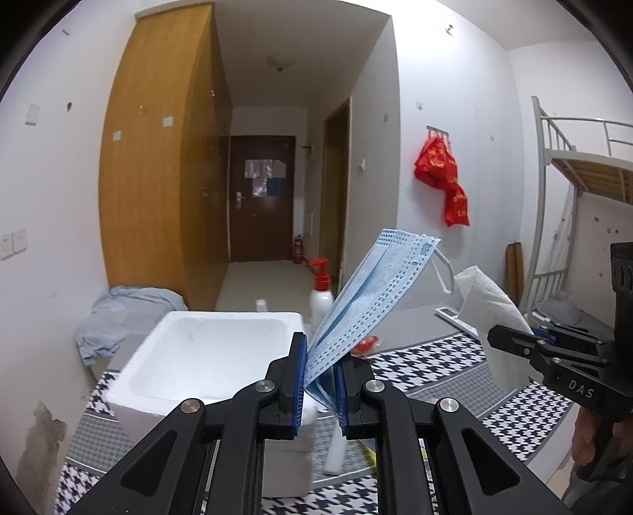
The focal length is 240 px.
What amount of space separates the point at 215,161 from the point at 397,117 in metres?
1.875

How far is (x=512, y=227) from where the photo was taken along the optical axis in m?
1.733

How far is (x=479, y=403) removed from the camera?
1.021 feet

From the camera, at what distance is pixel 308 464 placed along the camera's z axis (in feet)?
0.538

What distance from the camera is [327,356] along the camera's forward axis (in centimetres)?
9.6

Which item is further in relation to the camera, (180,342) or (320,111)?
(320,111)

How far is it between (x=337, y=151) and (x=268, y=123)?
1556mm

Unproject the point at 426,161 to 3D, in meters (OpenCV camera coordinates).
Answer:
(0.637, -0.674, 1.227)

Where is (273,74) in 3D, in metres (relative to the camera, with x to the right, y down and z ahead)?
(-0.523, -2.319, 2.063)

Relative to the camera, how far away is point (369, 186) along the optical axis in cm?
169.5

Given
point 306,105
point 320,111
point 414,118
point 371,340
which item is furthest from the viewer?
point 306,105

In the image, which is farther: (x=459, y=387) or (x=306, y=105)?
(x=306, y=105)

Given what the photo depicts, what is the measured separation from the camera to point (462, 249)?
160.7cm

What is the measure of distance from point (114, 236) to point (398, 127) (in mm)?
1855

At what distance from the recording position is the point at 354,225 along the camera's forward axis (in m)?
2.009

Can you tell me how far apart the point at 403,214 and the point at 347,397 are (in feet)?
4.836

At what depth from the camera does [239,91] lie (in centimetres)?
247.5

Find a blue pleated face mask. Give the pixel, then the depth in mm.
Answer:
(372, 293), 107 mm
